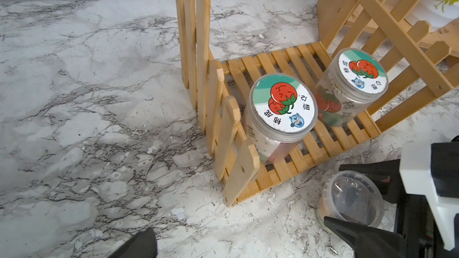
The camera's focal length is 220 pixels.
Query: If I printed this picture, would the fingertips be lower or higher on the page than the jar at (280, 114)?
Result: lower
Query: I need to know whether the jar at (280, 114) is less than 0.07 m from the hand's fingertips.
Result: no
